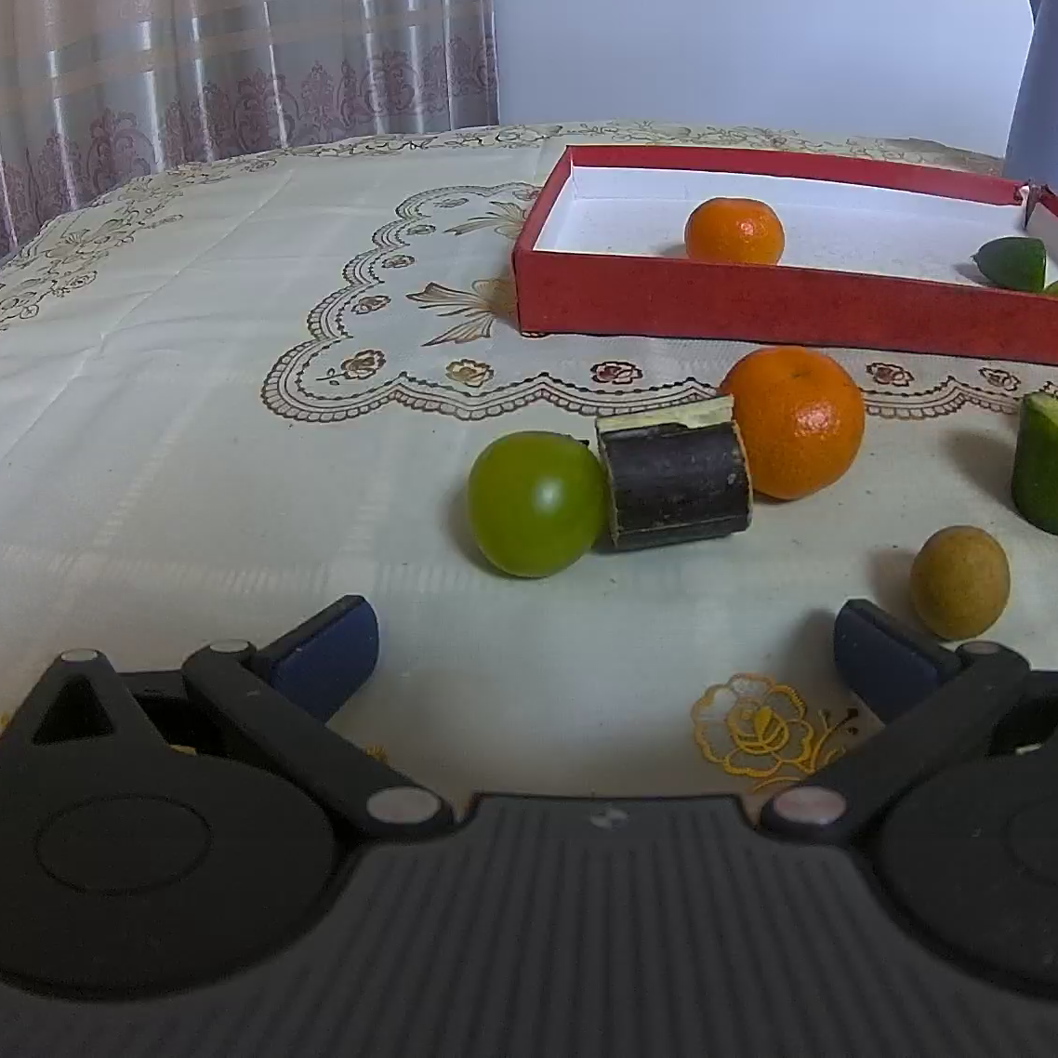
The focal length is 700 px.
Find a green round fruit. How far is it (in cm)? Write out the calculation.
Location: (535, 489)
Opposite edges: (536, 431), (536, 576)
Apparent size = 576 - 431 = 145 px
Physical size ≈ 3.3 cm
Distance = focal length * physical size / apparent size = 700 * 3.3 / 145 = 15.9 cm
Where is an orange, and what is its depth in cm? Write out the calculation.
Location: (800, 409)
Opposite edges: (775, 348), (823, 488)
Apparent size = sqrt((823 - 775)^2 + (488 - 348)^2) = 148 px
Physical size ≈ 4.0 cm
Distance = focal length * physical size / apparent size = 700 * 4.0 / 148 = 18.9 cm
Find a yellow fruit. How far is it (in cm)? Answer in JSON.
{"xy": [959, 573], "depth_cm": 13.8}
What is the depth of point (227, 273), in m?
0.329
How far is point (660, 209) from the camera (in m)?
0.381
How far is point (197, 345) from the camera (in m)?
0.263
